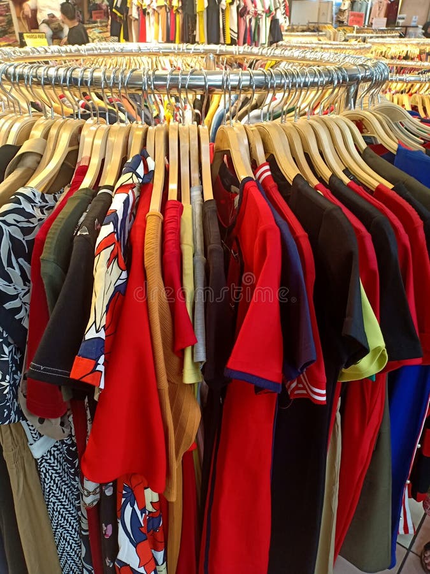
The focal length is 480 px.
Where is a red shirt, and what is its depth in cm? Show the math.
Pixel: (130, 385)
Edges: (125, 472), (143, 186)
Apparent span = √((143 - 125)² + (472 - 186)²) = 287 px
Physical span ≈ 37.8 cm
Depth = focal length · physical span / apparent span = 480 · 37.8 / 287 = 63.2 cm
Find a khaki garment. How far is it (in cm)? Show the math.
Pixel: (188, 290)
Edges: (186, 206), (191, 383)
Apparent span = √((191 - 186)² + (383 - 206)²) = 177 px
Physical span ≈ 24.5 cm
Depth = focal length · physical span / apparent span = 480 · 24.5 / 177 = 66.4 cm
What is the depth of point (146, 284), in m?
0.634
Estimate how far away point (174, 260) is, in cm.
65.0
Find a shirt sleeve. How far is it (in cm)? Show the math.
Pixel: (261, 320)
Edges: (255, 384), (270, 226)
Apparent span = √((270 - 255)² + (384 - 226)²) = 159 px
Physical span ≈ 20.2 cm
Depth = focal length · physical span / apparent span = 480 · 20.2 / 159 = 61.0 cm
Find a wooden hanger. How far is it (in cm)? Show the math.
Pixel: (159, 167)
Edges: (156, 212), (162, 124)
Apparent span = √((162 - 156)² + (212 - 124)²) = 88 px
Physical span ≈ 14.5 cm
Depth = focal length · physical span / apparent span = 480 · 14.5 / 88 = 79.1 cm
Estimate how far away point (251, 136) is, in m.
0.825
